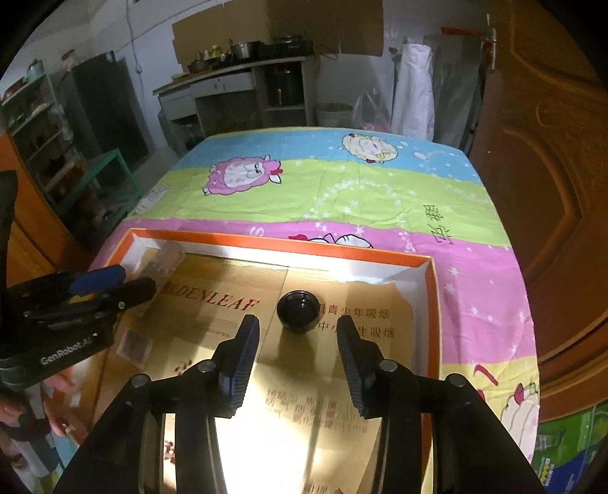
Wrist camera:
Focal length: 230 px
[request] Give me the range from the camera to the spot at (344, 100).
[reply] 154.4 centimetres
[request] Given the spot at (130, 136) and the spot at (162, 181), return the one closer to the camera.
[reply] the spot at (162, 181)
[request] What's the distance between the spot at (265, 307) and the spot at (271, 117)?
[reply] 164.9 centimetres
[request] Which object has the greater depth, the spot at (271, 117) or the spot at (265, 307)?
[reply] the spot at (271, 117)
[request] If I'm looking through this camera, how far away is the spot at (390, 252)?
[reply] 16.2 centimetres
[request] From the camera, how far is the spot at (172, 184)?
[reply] 32.9 centimetres
